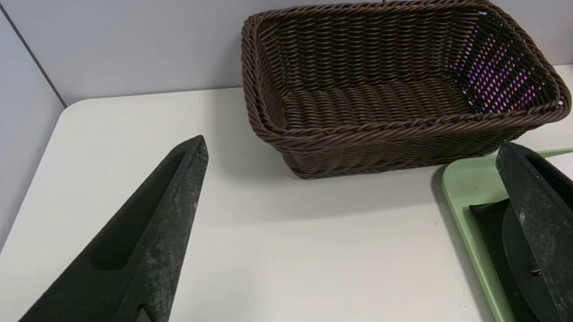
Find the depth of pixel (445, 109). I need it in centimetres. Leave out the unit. 45.6
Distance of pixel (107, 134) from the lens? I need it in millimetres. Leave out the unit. 476
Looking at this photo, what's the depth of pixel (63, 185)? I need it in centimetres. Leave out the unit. 43.0
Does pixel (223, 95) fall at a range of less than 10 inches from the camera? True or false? false
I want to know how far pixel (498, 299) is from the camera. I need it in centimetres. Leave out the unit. 31.0
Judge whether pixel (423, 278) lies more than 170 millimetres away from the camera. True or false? true
